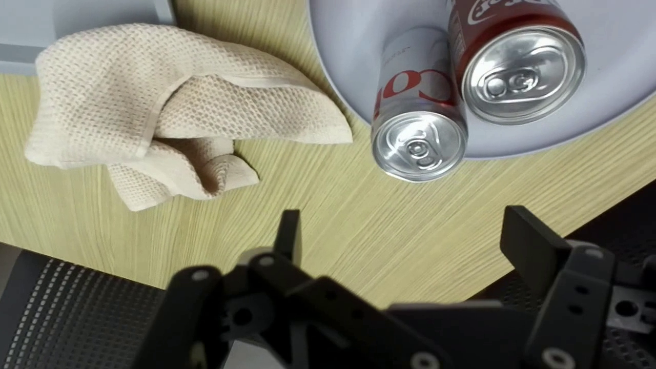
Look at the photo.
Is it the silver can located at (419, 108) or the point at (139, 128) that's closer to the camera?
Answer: the silver can located at (419, 108)
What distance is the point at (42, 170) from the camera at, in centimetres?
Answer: 45 centimetres
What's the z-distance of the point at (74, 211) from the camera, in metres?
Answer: 0.51 metres
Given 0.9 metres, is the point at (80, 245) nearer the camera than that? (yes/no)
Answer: yes
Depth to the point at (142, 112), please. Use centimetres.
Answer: 32 centimetres
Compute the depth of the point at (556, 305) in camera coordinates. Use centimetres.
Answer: 8 centimetres
